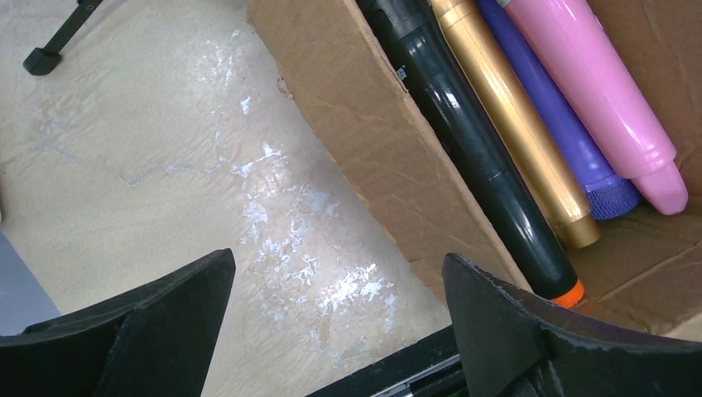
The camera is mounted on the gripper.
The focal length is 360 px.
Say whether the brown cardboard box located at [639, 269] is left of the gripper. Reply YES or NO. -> NO.
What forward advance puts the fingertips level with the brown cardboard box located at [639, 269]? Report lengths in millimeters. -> Approximately 29 mm.
